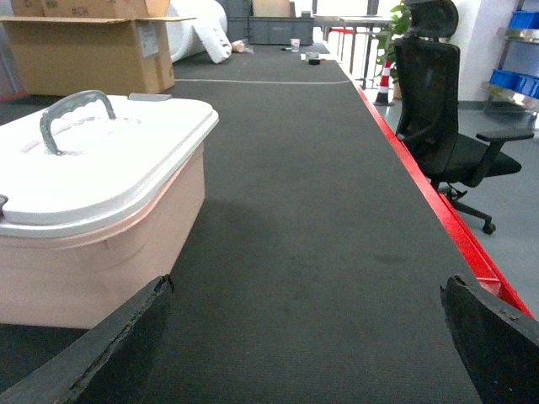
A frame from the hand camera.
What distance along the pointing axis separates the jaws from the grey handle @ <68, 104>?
About 28.0 centimetres.
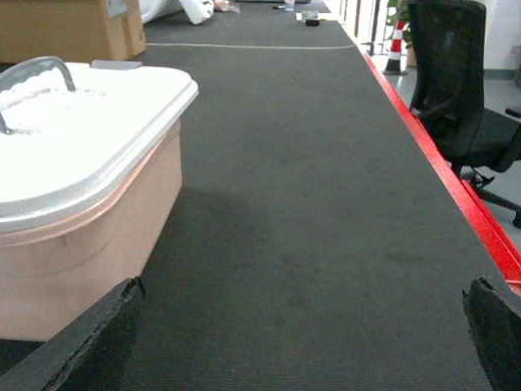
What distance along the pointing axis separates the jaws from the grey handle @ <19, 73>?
About 28.1 centimetres.
